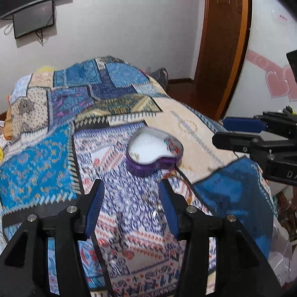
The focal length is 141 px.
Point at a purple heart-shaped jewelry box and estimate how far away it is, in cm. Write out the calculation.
Position in the image: (154, 153)
Edges: (126, 150), (182, 155)
Size in the image = √((182 − 126)² + (155 − 150)²) = 56 px
Physical size ≈ 9.6 cm
Distance from the camera = focal length × physical size / size in the image = 141 × 9.6 / 56 = 24.2 cm
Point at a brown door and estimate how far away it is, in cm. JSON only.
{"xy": [220, 52], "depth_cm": 124.9}
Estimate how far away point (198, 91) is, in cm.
188.1
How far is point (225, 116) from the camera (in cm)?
110.7
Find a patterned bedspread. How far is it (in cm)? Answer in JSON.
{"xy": [45, 164], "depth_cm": 24.3}
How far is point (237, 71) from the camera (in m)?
0.763
